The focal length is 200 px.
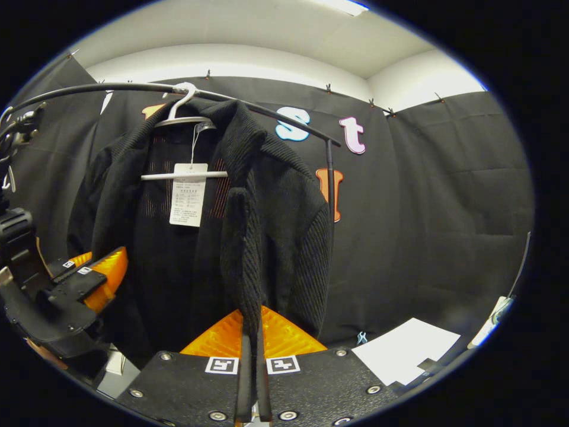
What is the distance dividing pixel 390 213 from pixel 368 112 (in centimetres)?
84.2

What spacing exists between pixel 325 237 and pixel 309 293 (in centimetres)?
7.1

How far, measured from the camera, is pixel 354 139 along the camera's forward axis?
105.9 centimetres

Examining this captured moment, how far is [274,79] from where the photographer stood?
0.97 m

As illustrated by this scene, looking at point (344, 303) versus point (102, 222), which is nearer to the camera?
point (102, 222)

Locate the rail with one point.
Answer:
[104, 88]

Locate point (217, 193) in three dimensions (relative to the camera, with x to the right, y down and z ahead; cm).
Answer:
(-8.6, -3.0, 23.1)

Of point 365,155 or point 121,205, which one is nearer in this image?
point 121,205

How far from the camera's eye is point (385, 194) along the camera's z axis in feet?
3.57

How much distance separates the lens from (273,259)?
0.21m

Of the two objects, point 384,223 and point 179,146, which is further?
point 384,223

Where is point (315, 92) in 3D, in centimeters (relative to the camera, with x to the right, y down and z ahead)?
(26.4, -93.4, 103.7)

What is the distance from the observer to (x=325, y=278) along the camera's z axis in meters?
0.20

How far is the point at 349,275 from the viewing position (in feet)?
3.32

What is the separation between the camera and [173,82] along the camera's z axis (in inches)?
31.15

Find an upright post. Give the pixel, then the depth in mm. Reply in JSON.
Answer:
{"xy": [330, 177], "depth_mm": 504}

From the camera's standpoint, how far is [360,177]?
1049 mm

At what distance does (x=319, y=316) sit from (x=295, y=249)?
0.10 m

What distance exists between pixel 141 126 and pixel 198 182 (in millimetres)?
138

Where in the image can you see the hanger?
(185, 175)
